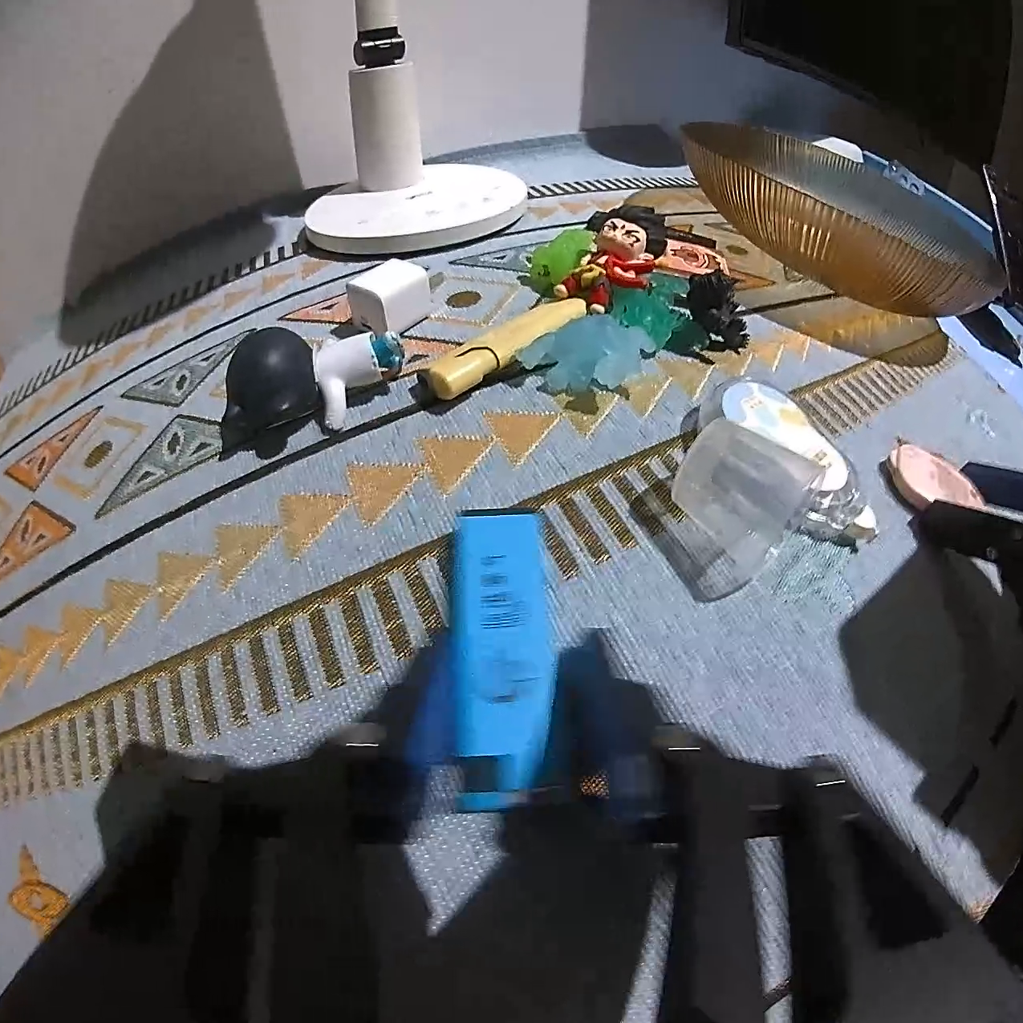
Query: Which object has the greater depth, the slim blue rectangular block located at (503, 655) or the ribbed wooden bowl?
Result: the ribbed wooden bowl
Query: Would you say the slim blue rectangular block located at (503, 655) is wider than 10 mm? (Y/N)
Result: Y
